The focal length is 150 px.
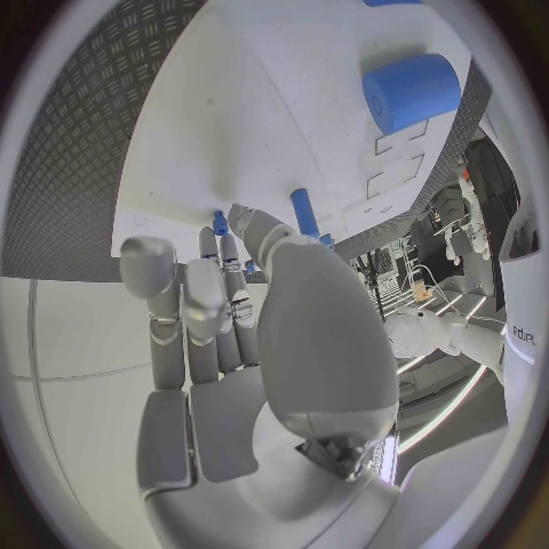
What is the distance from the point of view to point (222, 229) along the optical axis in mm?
126

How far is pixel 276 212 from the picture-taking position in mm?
158

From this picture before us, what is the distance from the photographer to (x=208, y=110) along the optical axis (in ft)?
0.184

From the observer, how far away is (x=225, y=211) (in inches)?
5.25

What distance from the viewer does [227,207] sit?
5.10 inches

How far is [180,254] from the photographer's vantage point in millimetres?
205

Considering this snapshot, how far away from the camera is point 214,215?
0.133 m
